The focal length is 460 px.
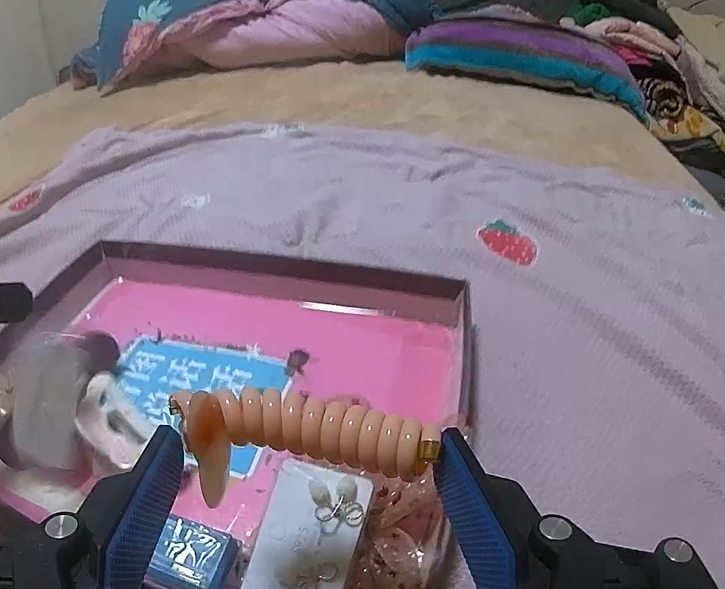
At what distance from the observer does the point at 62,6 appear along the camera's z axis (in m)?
1.86

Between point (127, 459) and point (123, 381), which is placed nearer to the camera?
point (127, 459)

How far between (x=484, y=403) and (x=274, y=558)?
15.1 cm

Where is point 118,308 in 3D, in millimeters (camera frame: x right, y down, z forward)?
(-192, 9, 326)

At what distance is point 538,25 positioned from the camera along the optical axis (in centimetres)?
97.0

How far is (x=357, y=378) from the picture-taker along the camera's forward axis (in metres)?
0.28

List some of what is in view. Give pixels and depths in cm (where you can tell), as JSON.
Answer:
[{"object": "peach coil bracelet", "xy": [313, 432]}, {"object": "earring card", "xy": [313, 540], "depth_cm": 16.4}]

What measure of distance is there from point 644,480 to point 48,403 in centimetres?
34.3

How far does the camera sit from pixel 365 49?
1.15 metres

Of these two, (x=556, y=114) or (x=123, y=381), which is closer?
(x=123, y=381)

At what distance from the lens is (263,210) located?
1.420 ft

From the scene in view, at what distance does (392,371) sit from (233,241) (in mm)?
197

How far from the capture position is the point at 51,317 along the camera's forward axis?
11.58 inches

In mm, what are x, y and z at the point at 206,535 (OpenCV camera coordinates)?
(-64, 102, 167)

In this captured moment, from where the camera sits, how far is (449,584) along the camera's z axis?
17.5 cm

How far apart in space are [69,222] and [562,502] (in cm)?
49.8

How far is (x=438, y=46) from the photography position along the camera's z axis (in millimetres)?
997

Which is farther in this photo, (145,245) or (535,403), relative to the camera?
(145,245)
